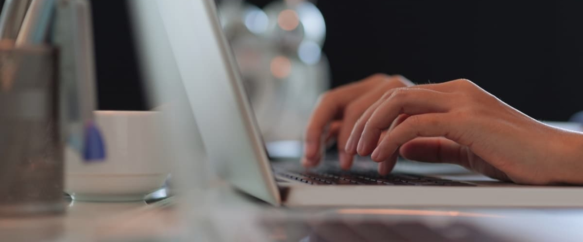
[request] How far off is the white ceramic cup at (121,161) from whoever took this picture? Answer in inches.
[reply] Roughly 31.3 inches.
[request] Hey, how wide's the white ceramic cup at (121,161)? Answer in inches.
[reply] Roughly 3.5 inches.
